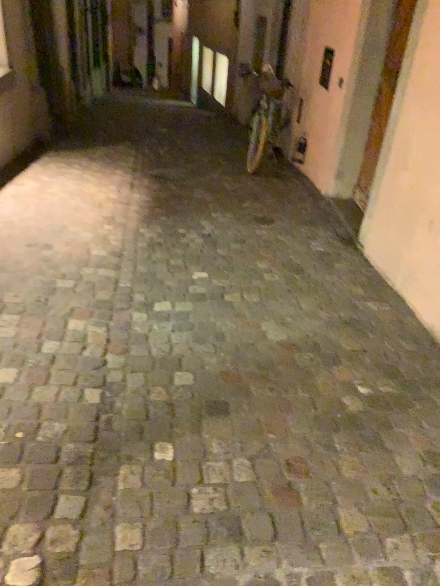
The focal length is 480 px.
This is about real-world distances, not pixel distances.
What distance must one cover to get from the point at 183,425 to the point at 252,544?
53 centimetres

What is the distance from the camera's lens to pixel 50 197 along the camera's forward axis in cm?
406

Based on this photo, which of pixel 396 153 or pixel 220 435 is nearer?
pixel 220 435

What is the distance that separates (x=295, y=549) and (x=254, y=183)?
12.7 feet

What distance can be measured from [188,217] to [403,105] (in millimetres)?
1825

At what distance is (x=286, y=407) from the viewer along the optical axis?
188 centimetres

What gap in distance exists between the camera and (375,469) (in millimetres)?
1618

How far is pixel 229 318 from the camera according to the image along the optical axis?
2518 millimetres

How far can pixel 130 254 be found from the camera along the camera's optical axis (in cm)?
324

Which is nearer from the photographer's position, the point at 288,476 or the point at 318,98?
the point at 288,476

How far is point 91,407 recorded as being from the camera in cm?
183

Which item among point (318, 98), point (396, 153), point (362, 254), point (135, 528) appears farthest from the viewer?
point (318, 98)

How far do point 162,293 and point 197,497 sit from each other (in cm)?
143

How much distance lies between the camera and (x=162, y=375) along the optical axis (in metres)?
2.04

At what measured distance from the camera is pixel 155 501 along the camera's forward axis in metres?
1.46

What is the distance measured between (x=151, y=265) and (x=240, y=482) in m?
1.81

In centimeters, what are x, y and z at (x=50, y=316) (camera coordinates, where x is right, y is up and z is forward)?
(-84, -15, 239)

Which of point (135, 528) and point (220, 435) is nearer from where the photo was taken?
point (135, 528)

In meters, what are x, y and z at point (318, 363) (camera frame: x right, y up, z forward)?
(0.45, -0.35, 2.16)

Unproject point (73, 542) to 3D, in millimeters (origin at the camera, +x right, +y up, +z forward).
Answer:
(-398, -699, 1317)

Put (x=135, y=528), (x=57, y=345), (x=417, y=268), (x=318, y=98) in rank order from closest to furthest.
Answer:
(x=135, y=528)
(x=57, y=345)
(x=417, y=268)
(x=318, y=98)

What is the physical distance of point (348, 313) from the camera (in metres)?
2.61

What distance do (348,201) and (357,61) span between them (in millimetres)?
1140
